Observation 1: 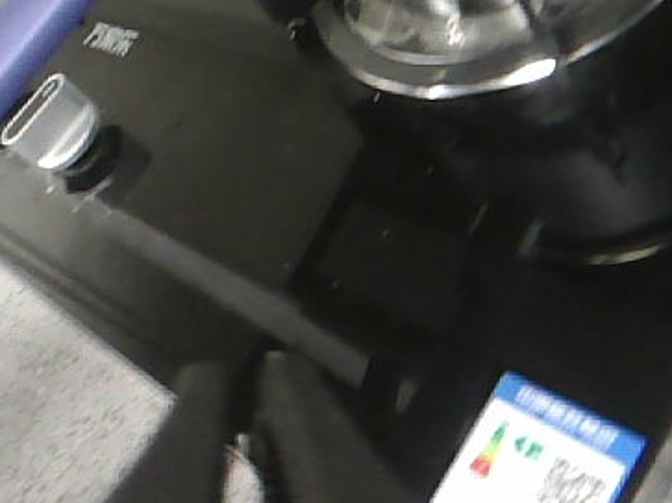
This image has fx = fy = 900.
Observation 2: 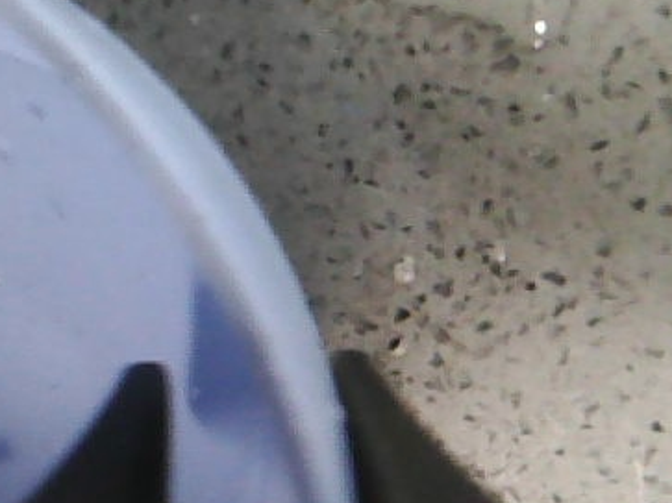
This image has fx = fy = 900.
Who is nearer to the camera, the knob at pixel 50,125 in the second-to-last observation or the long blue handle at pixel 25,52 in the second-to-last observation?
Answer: The long blue handle
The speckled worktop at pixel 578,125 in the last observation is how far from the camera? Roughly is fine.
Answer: 134 millimeters
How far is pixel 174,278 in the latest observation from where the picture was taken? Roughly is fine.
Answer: 138 millimeters
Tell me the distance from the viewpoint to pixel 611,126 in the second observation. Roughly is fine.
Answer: 133 millimeters
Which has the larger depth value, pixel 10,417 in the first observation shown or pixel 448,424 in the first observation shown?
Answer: Pixel 10,417 in the first observation shown
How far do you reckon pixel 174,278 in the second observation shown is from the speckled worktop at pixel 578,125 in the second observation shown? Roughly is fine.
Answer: 64 millimeters
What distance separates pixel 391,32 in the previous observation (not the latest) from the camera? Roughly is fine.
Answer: 375 millimeters
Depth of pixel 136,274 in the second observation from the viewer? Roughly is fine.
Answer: 138 millimeters
